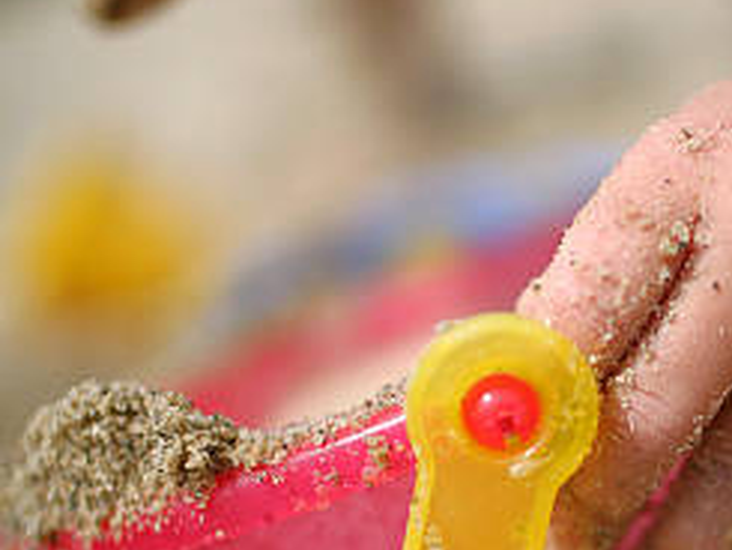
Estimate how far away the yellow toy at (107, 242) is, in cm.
122.0
